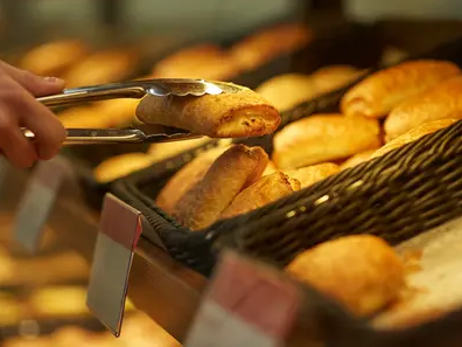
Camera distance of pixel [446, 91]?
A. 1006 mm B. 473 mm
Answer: A
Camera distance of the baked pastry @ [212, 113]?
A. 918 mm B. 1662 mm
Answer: A
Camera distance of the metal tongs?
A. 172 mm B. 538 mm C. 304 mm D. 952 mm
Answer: D
